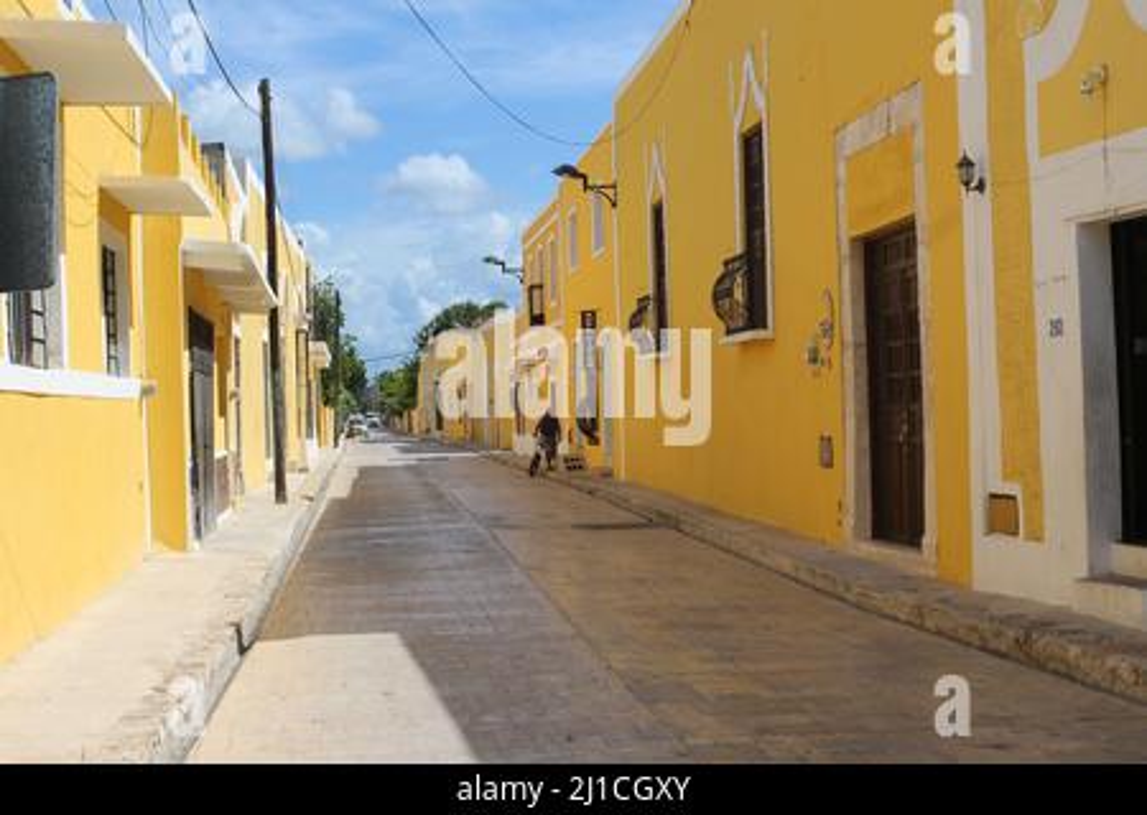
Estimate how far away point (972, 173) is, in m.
9.562
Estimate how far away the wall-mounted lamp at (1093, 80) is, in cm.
808.2
